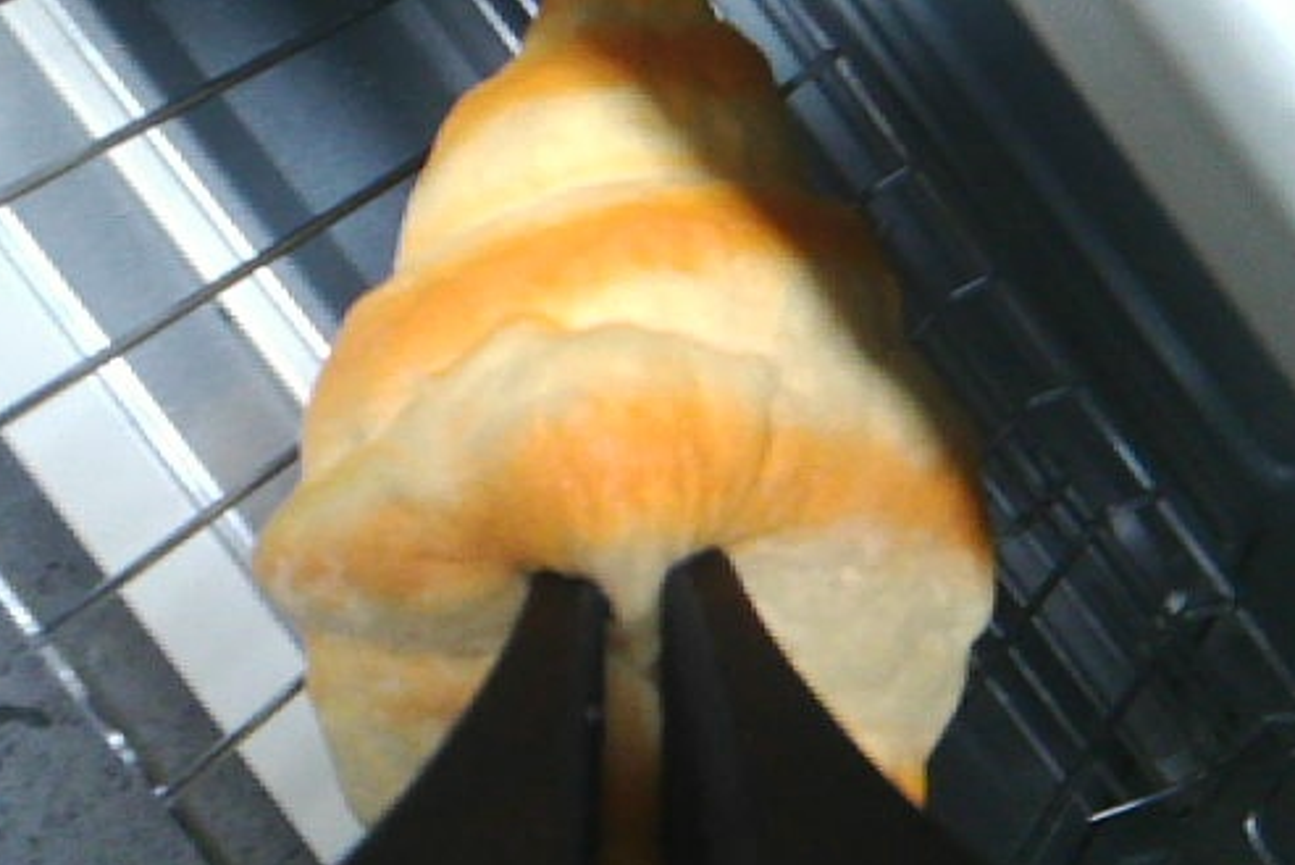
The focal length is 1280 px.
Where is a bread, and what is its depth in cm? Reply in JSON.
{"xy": [626, 358], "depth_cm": 11.8}
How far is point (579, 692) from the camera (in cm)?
8.9
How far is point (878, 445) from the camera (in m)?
0.129
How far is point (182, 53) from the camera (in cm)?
21.8
